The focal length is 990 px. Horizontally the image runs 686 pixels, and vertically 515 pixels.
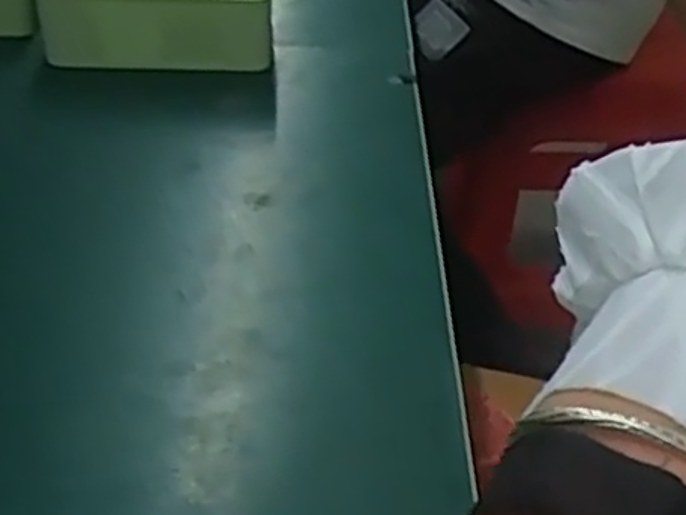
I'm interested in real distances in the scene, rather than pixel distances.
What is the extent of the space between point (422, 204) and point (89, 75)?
238mm

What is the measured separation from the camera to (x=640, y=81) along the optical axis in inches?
49.35

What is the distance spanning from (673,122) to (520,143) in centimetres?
23.8

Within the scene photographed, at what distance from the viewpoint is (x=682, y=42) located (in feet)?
4.074

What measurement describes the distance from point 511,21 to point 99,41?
641mm

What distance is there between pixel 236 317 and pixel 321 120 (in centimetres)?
19.6

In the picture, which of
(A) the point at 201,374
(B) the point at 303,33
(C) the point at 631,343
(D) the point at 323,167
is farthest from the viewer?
(B) the point at 303,33

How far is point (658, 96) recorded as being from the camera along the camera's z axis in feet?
4.208

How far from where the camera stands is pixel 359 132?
0.577 meters

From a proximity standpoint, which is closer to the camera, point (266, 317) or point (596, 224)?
point (596, 224)

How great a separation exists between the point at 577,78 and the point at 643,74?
10.8 centimetres

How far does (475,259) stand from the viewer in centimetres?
138.9

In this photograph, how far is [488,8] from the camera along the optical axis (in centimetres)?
112.4

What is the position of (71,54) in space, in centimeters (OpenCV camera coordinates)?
(-16.5, -12.3, 61.4)

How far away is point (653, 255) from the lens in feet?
0.915

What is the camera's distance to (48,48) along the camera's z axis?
0.615 m

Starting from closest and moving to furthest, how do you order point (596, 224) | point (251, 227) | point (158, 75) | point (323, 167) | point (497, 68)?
point (596, 224) < point (251, 227) < point (323, 167) < point (158, 75) < point (497, 68)

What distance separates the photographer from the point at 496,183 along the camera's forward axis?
131.1 centimetres

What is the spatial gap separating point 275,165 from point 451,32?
65.3 centimetres

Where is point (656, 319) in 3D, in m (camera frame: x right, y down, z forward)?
(0.082, 0.016, 0.256)

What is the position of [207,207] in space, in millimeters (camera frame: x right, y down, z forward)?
(-66, -25, 496)

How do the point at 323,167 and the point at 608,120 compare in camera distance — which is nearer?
the point at 323,167

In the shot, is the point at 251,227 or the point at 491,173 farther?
the point at 491,173
